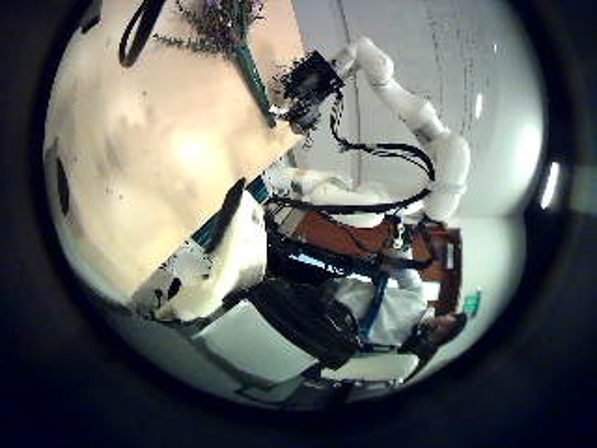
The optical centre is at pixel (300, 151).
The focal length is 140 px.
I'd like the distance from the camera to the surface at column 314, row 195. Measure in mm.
375 millimetres
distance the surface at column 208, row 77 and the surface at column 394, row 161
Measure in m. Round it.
1.36 metres
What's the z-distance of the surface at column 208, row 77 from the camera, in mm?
288 millimetres
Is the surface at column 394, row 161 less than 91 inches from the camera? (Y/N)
Y
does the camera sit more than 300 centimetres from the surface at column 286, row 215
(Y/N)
N
